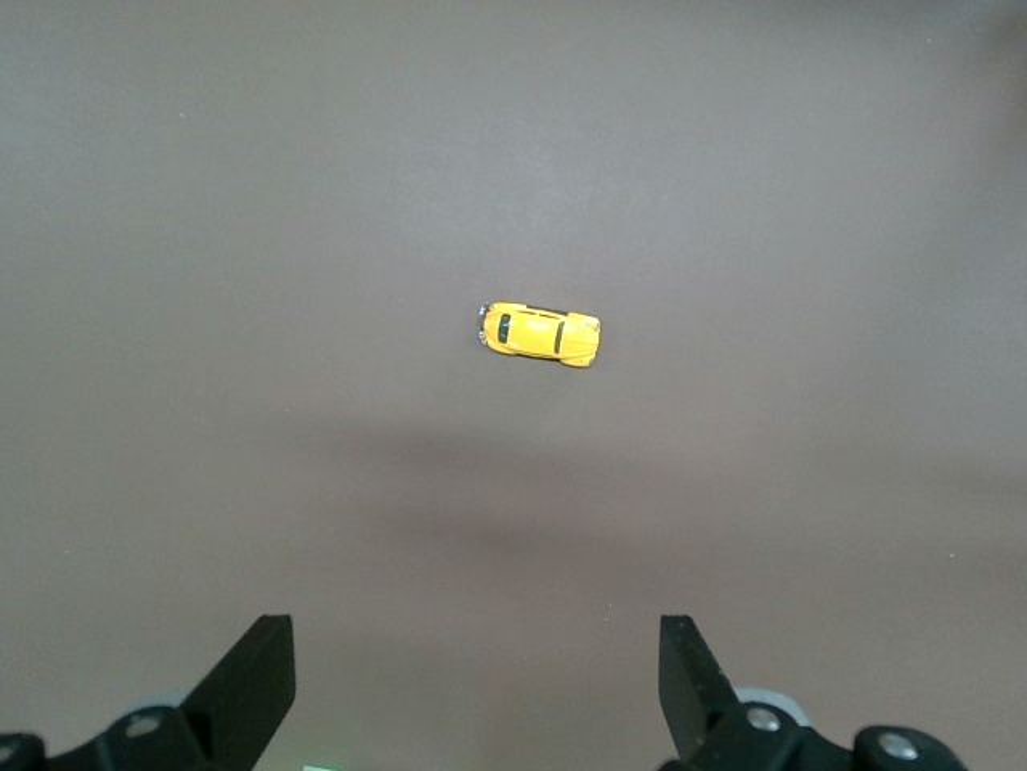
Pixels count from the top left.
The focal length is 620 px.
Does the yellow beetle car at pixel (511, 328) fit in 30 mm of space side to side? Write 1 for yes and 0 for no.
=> 0
